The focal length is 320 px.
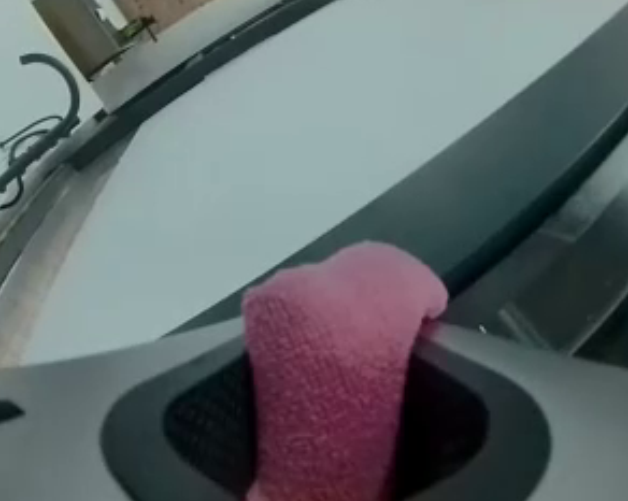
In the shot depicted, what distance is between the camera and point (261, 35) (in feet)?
4.156

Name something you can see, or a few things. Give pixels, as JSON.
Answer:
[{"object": "cloth", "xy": [334, 420]}]

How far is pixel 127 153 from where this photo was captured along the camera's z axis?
40.83 inches

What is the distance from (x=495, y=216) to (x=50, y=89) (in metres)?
1.423

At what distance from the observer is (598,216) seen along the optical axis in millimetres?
113

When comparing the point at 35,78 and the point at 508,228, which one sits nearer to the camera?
the point at 508,228

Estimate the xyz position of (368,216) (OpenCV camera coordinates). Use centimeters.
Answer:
(2.6, -1.6, 15.2)

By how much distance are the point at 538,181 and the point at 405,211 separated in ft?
0.189

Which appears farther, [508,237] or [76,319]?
[76,319]

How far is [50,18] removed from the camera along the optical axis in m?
0.959

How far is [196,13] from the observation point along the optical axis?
1.755 metres

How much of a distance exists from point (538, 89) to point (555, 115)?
27 mm

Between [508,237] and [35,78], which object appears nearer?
[508,237]

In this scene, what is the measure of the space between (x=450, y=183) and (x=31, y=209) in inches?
60.00

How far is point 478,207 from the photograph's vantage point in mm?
122

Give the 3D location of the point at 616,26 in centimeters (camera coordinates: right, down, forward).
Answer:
(19.7, -12.7, 12.5)

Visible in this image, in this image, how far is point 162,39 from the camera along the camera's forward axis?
5.953 feet

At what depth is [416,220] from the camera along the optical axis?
0.135m
